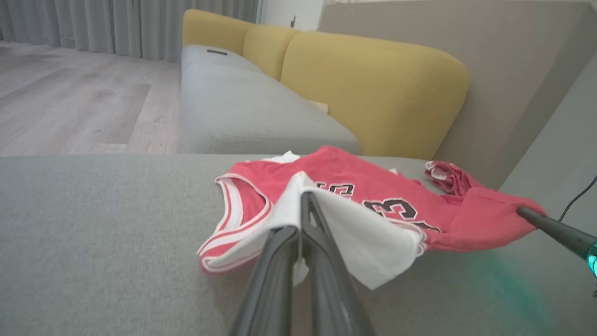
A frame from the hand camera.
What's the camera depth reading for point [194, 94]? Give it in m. about 0.847 metres
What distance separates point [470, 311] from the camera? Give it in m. about 0.243 metres
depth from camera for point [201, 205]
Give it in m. about 0.279 metres
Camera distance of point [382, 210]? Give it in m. about 0.327 metres
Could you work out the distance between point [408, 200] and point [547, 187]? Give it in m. about 0.883 metres
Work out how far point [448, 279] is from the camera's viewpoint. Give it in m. about 0.272 metres
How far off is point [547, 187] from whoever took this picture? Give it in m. about 0.808 metres
